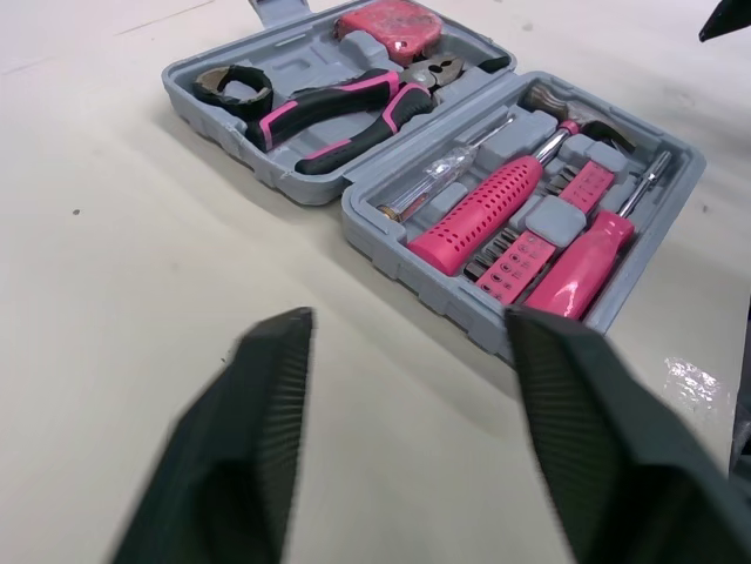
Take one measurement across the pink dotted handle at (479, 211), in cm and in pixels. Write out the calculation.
Actual size: about 2.0 cm
Edges: (466, 196), (494, 230)
Apparent size = sqrt((494 - 466)^2 + (230 - 196)^2) = 44 px
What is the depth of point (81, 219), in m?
0.185
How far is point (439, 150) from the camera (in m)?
0.223
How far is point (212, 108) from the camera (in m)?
0.215
